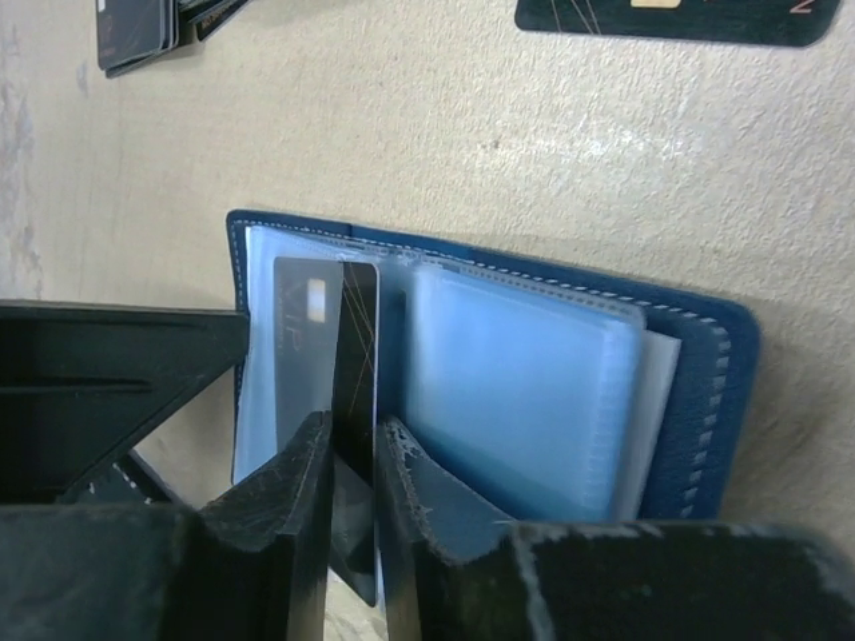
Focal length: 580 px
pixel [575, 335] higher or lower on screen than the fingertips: Higher.
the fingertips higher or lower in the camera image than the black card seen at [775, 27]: Lower.
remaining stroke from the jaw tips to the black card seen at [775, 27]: 0.9 centimetres.
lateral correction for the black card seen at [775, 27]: Right.
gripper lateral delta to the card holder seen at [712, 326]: Right by 5.8 centimetres.
